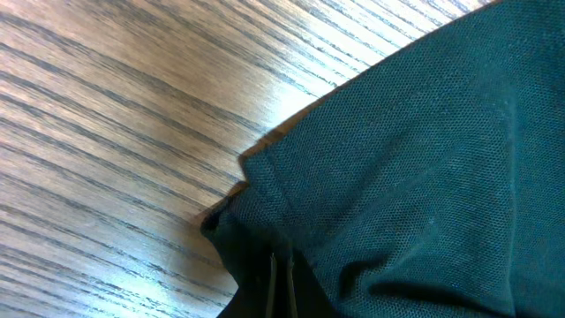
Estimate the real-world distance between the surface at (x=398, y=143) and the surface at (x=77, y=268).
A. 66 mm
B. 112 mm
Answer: B
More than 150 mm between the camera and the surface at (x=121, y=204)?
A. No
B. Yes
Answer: A
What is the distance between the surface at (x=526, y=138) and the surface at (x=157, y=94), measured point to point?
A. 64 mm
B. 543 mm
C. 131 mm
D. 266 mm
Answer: C
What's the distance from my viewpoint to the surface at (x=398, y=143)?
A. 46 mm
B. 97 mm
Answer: B
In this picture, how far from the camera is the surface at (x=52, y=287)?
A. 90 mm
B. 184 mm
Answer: A
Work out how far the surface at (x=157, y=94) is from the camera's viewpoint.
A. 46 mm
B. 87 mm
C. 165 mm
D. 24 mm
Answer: B
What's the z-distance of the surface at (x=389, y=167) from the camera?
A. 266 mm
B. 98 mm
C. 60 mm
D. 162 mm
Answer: B
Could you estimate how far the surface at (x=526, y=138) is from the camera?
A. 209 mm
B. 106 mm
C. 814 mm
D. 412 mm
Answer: B
